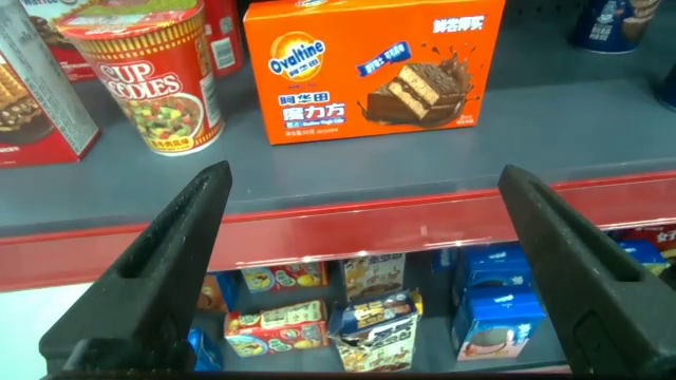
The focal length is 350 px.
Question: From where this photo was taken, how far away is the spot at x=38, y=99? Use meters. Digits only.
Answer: 0.260

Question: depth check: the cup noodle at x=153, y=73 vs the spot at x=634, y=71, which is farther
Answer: spot at x=634, y=71

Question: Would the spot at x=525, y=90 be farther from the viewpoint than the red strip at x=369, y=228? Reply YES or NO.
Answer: YES

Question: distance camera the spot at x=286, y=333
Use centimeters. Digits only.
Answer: 55.1

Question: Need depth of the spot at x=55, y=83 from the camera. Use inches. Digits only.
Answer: 10.8

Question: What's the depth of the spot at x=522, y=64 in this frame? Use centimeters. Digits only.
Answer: 37.3

